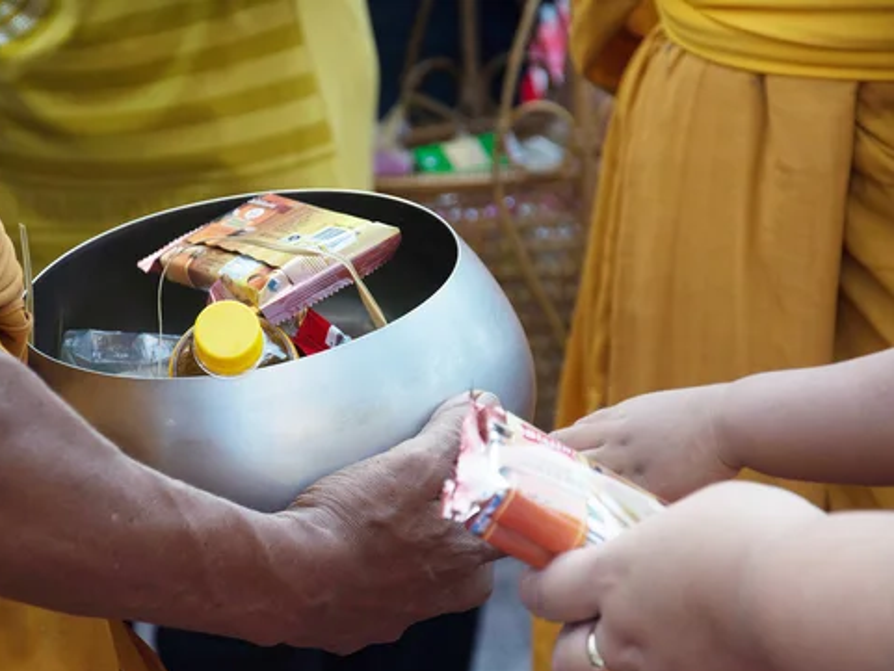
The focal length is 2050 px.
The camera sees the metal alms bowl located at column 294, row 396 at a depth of 95.8 centimeters.
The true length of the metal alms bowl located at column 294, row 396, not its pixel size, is 23.7 centimeters.
